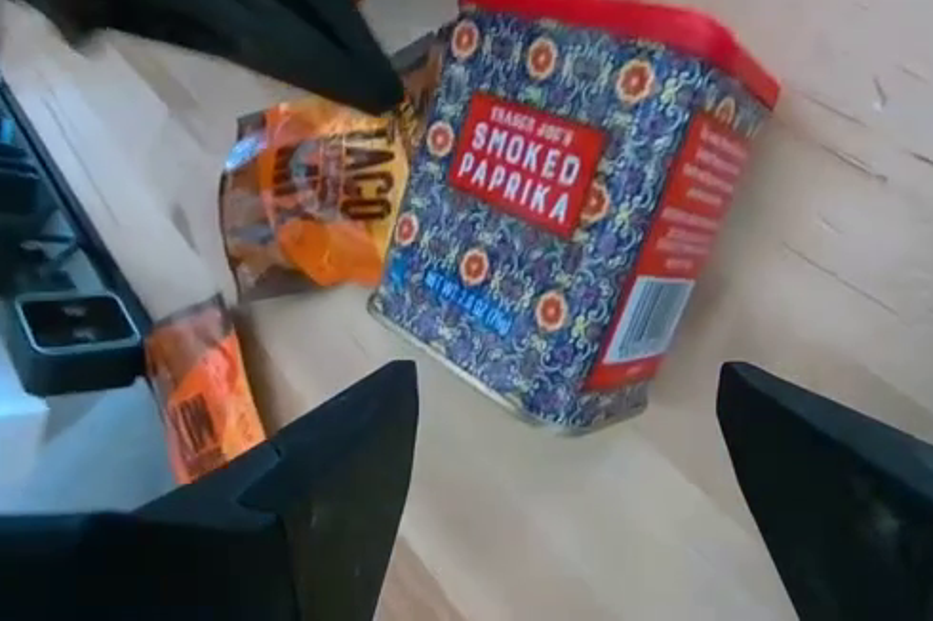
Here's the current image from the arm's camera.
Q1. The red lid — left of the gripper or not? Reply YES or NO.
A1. NO

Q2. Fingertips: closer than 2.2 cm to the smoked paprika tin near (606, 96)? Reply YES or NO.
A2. NO

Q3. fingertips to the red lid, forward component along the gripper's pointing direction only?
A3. about 2.2 cm

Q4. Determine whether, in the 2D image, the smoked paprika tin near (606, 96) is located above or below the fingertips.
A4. above

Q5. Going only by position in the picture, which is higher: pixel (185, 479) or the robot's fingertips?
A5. the robot's fingertips

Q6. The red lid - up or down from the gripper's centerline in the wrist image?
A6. up

